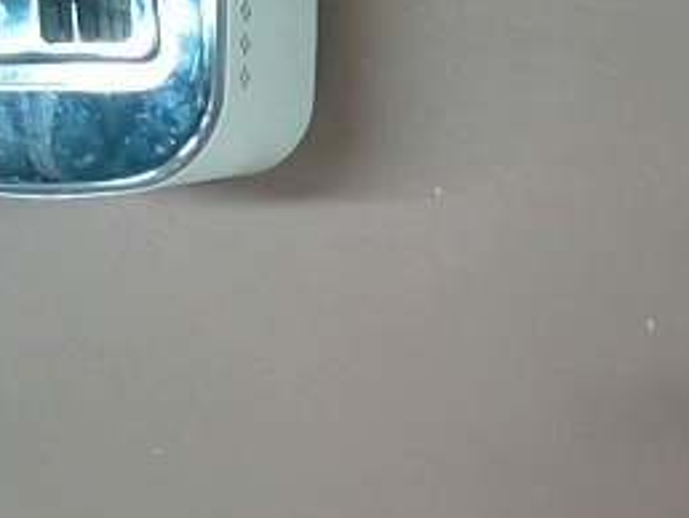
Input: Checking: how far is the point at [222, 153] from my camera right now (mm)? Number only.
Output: 467
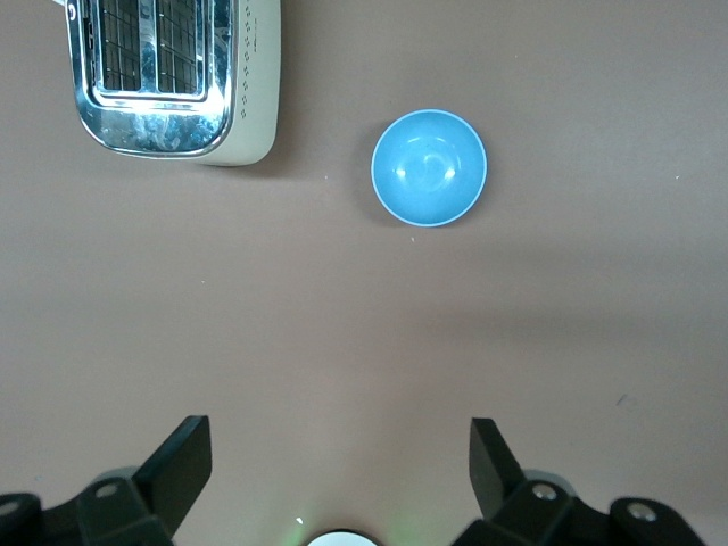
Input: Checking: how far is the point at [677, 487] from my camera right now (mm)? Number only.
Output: 635
